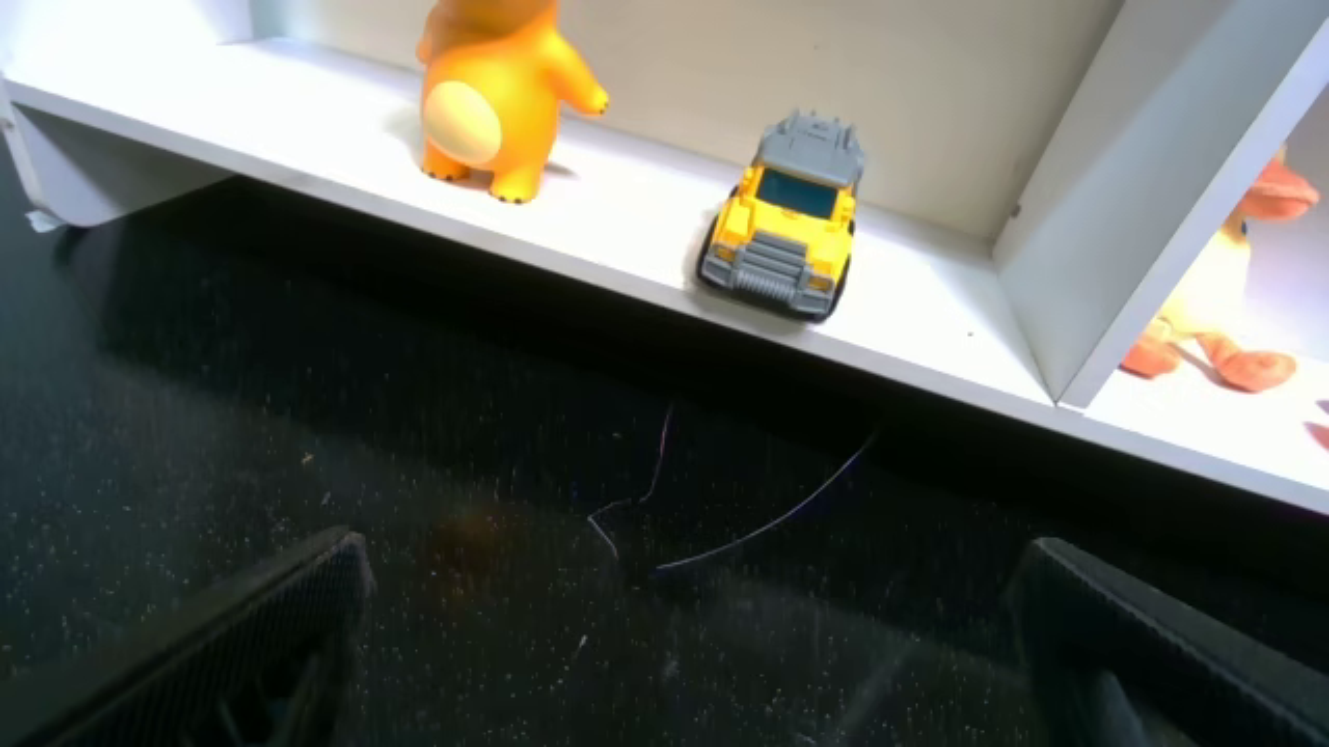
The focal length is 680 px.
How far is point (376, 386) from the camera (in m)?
0.348
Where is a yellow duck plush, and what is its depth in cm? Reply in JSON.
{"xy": [1201, 310], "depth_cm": 32.2}
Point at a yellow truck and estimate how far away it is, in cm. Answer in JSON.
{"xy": [777, 247], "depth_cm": 26.6}
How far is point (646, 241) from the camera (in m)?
0.332
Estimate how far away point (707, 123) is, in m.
0.450
